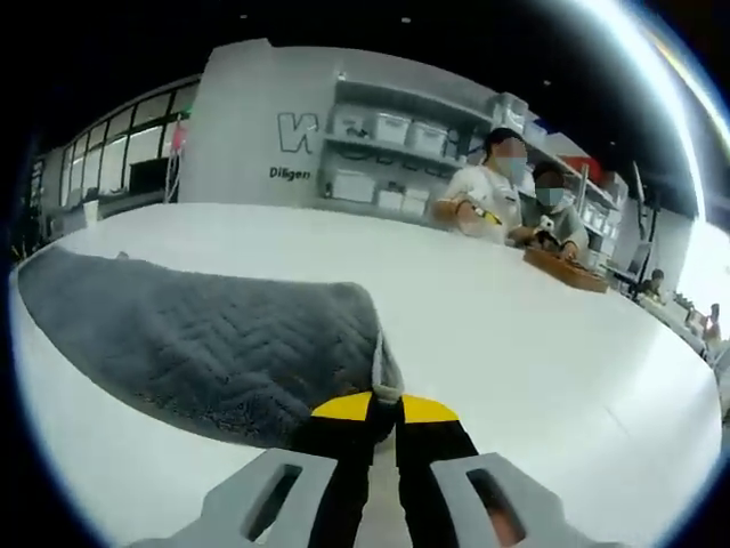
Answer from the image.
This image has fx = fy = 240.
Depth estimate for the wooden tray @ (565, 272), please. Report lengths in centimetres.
59
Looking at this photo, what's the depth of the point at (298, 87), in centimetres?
183
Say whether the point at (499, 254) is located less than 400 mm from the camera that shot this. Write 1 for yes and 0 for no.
0
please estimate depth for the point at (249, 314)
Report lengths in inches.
6
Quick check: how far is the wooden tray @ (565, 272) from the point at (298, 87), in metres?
2.80
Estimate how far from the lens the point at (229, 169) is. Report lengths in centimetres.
201
